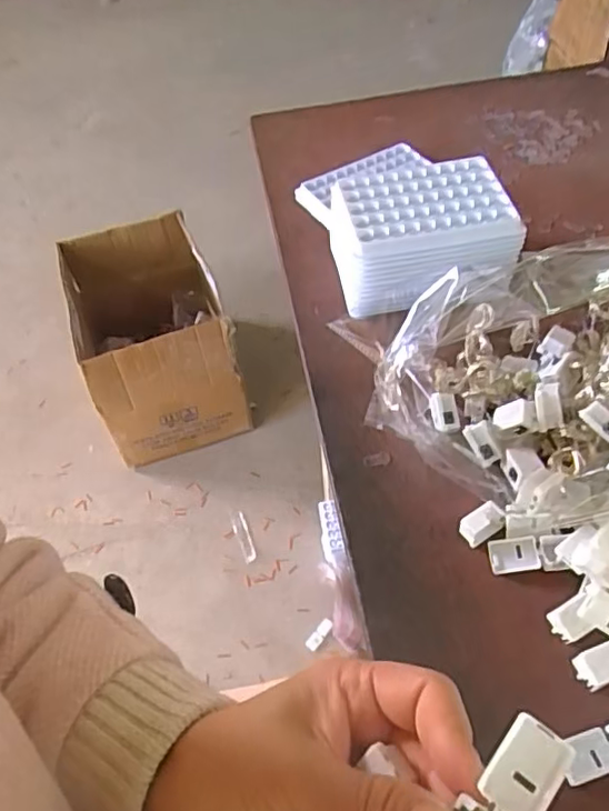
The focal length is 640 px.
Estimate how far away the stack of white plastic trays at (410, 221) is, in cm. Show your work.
Endpoints: (331, 256), (500, 181)
Physical size ≈ 15.4 cm
Size in the image = √((500 - 331)² + (256 - 181)²) = 185 px
Distance from the camera = focal length × physical size / size in the image = 640 × 15.4 / 185 = 53.3 cm
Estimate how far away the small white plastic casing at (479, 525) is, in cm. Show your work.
Endpoints: (462, 537), (502, 510)
Physical size ≈ 2.9 cm
Size in the image = √((502 - 462)² + (537 - 510)²) = 48 px
Distance from the camera = focal length × physical size / size in the image = 640 × 2.9 / 48 = 38.7 cm
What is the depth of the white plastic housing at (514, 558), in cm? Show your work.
Endpoints: (488, 559), (539, 552)
Physical size ≈ 3.0 cm
Size in the image = √((539 - 488)² + (559 - 552)²) = 51 px
Distance from the camera = focal length × physical size / size in the image = 640 × 3.0 / 51 = 37.6 cm
